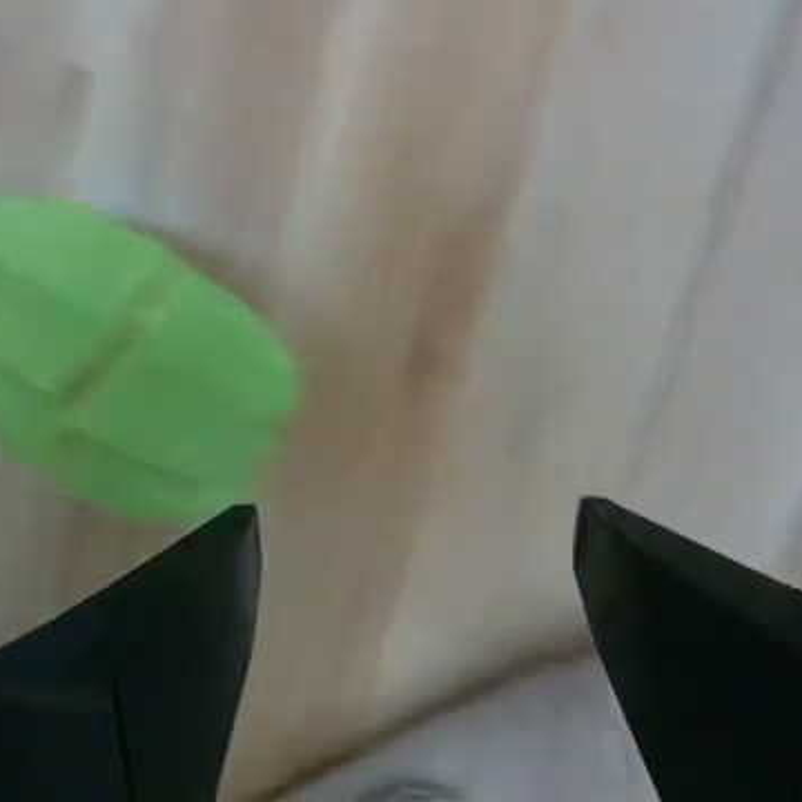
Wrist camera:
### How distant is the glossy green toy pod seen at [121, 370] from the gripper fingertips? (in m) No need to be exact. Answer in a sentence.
From the fingertips, the distance to the glossy green toy pod seen at [121, 370] comes to 0.05 m.

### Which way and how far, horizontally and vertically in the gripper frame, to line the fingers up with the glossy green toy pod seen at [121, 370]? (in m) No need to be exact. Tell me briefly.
Move the gripper 0.05 m left and 0.02 m up.

